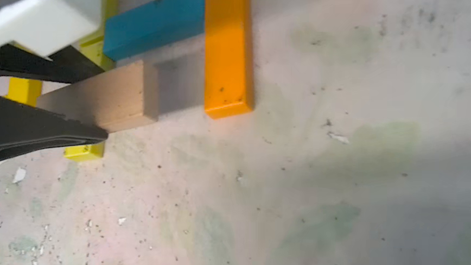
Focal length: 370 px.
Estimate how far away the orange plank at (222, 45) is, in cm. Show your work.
True span ≈ 3.0 cm
Edges: (205, 45), (251, 45)
Apparent span = 251 − 205 = 46 px
Depth = focal length × true span ÷ apparent span = 370 × 3.0 ÷ 46 = 24.1 cm
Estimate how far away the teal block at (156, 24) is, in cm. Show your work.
True span ≈ 3.2 cm
Edges: (149, 3), (163, 45)
Apparent span = √((163 − 149)² + (45 − 3)²) = 44 px
Depth = focal length × true span ÷ apparent span = 370 × 3.2 ÷ 44 = 26.9 cm
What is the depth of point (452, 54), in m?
0.183
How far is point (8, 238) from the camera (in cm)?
31.4
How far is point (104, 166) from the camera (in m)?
0.279
